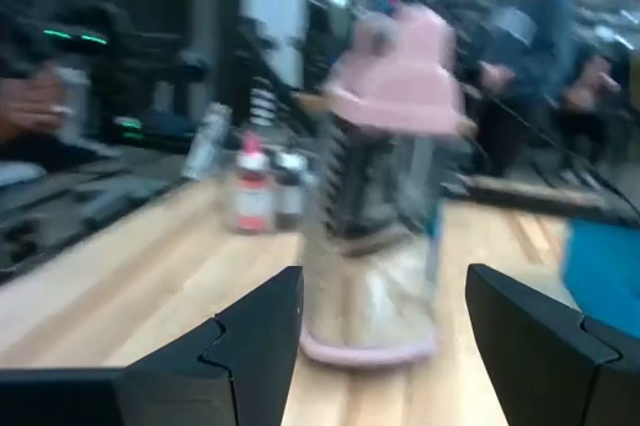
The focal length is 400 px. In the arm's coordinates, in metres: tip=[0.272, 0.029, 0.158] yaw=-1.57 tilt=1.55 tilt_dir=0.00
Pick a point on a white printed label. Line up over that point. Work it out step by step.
White printed label: pixel (291, 192)
Spot straight below the gripper: below the picture
Gap right in the picture ≈ -0.083 m
Gap up in the picture ≈ 0.379 m
Picture right, in the arm's axes = (cos(yaw), sin(yaw)) = (cos(-1.57), sin(-1.57)) = (0.001, -1.000)
Picture up, in the arm's axes = (-sin(yaw), cos(yaw)) = (1.000, 0.001)
Move = gap right × picture right + gap up × picture up = -0.083 × (0.001, -1.000) + 0.379 × (1.000, 0.001) = (0.379, 0.083) m
New position = tip + move = (0.272, 0.029) + (0.379, 0.083) = (0.651, 0.112) m
Length of the move = √(0.379² + 0.083²) = 0.388 m
Lined up before the move (within 0.02 m)? 0.388 ≥ 0.02, so no
